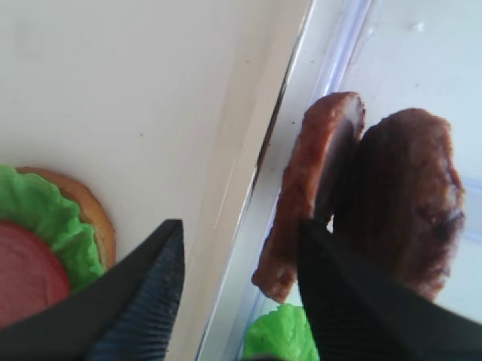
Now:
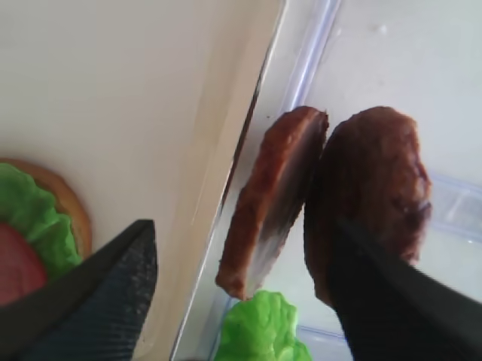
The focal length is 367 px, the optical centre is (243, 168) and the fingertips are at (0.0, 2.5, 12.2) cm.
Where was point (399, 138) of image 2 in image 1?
[429, 142]
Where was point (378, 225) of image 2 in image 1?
[403, 236]
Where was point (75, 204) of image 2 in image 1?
[99, 213]
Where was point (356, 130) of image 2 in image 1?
[385, 134]
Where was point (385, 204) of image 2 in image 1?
[412, 215]
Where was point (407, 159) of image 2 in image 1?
[437, 165]
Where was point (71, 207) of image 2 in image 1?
[95, 216]
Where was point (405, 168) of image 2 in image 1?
[435, 174]
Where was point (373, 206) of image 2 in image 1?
[399, 215]
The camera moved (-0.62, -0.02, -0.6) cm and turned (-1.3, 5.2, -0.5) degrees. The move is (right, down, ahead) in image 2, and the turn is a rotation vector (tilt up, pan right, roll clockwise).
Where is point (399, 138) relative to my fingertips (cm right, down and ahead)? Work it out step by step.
In image 1: (429, 142)
Lens distortion: small
With the camera's turn undone = (429, 142) rotated by (1.3, -5.2, 0.5) degrees = (389, 136)
Parallax in x = 389 - 399 = -10 px
Pixels from centre = 389 - 243 = 146 px
Depth = (focal length * move right - pixels from centre * move ahead) / parallax = (367 * (-0.62) - 146 * (-0.6)) / (-10) = (-227.54 - (-87.6)) / (-10) = -139.94 / (-10) = 14.0 cm
Right of the camera = (x - centre x) * depth / focal length = (399 - 243) * 14.0 / 367 = 6.0 cm
Down from the camera = (y - centre y) * depth / focal length = (138 - 168) * 14.0 / 367 = -1.1 cm
From the fingertips = (right, down, depth) - fingertips = (6.0, -1.1, 14.0) - (0.0, 2.5, 12.2) = (6.0, -3.6, 1.8) cm
Would the fingertips close on that exact spot? no
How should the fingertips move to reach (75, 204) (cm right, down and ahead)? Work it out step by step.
In image 1: (99, 213)
Lens distortion: small
With the camera's turn undone = (99, 213) rotated by (1.3, -5.2, 0.5) degrees = (59, 205)
Parallax in x = 59 - 75 = -16 px
Pixels from centre = 59 - 243 = -184 px
Depth = (focal length * move right - pixels from centre * move ahead) / parallax = (367 * (-0.62) - (-184) * (-0.6)) / (-16) = (-227.54 - 110.4) / (-16) = -337.94 / (-16) = 21.1 cm
Right of the camera: about -9.5 cm
Down from the camera: about 2.1 cm
From the fingertips = (right, down, depth) - fingertips = (-9.5, 2.1, 21.1) - (0.0, 2.5, 12.2) = (-9.5, -0.4, 8.9) cm
Would the fingertips close on that exact spot? no
